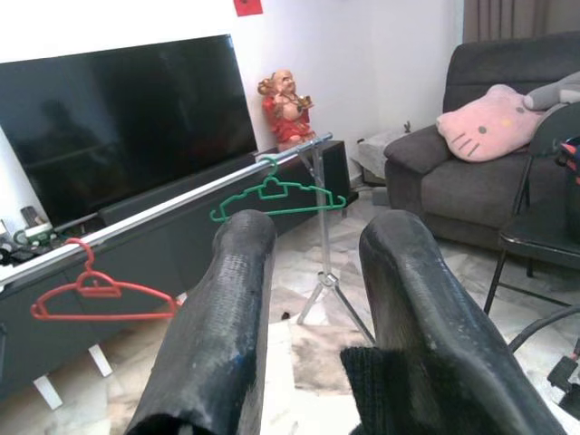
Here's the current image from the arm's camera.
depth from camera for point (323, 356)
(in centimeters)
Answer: That's 119.1 cm.
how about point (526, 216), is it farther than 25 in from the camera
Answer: yep
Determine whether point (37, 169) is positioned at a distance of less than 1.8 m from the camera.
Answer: yep
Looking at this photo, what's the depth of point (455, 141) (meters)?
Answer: Looks like 1.459 m.
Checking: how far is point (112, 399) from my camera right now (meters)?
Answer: 1.175 m or so.
